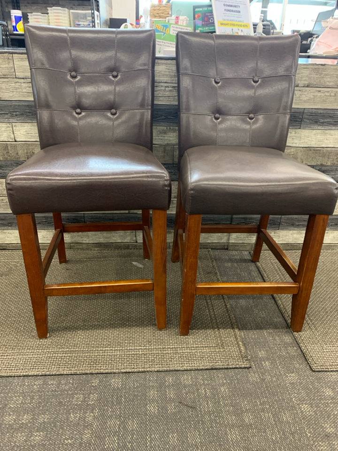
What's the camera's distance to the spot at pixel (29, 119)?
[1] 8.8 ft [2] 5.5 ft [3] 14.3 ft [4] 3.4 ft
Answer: 2
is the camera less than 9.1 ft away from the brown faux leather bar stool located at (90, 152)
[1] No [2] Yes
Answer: 2
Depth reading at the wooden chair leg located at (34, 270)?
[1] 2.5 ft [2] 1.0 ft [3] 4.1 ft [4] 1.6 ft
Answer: 3
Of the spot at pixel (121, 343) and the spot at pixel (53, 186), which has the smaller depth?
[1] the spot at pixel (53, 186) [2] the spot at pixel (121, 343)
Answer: 1
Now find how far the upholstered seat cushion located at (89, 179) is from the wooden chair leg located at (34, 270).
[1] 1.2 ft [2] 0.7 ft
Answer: 1
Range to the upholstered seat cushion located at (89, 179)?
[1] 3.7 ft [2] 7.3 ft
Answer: 1
